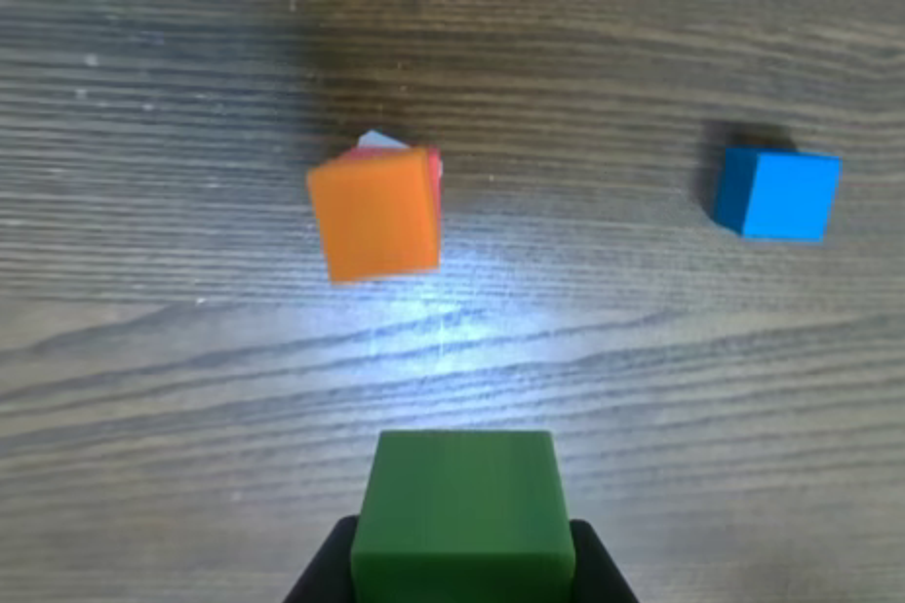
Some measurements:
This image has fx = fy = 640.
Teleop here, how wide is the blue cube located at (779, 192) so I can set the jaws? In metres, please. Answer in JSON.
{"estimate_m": 0.036}
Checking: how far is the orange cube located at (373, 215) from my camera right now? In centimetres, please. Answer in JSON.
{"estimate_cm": 15.4}
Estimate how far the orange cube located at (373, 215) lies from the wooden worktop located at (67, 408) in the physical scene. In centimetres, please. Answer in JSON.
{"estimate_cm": 16.8}
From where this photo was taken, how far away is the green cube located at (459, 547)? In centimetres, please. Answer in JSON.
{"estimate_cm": 7.3}
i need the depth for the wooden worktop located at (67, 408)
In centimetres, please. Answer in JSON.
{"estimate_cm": 24.3}
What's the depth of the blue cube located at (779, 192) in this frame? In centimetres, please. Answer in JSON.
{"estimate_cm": 19.6}
